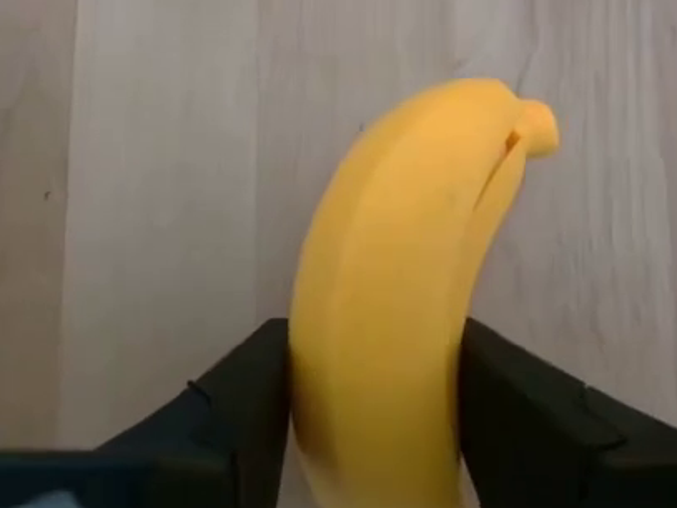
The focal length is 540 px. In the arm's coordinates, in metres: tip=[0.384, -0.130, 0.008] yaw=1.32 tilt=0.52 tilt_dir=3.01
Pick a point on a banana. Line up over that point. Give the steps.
Banana: pixel (429, 175)
Where the gripper would land: (366, 337)
Error right in the picture ≈ 0.010 m
Error up in the picture ≈ 0.026 m
Picture right, in the arm's axes = (cos(yaw), sin(yaw)) = (cos(1.32), sin(1.32)) = (0.248, 0.969)
Picture up, in the arm's axes = (-sin(yaw), cos(yaw)) = (-0.969, 0.248)
Move = error right * picture right + error up * picture up = 0.010 * (0.248, 0.969) + 0.026 * (-0.969, 0.248) = (-0.023, 0.016) m
Goal = tip + move = (0.384, -0.130) + (-0.023, 0.016) = (0.361, -0.114) m
Length of the move = sqrt((-0.023)^2 + 0.016^2) = 0.028 m
Lined up to begin with (within 0.02 m)? 0.028 >= 0.02, so no
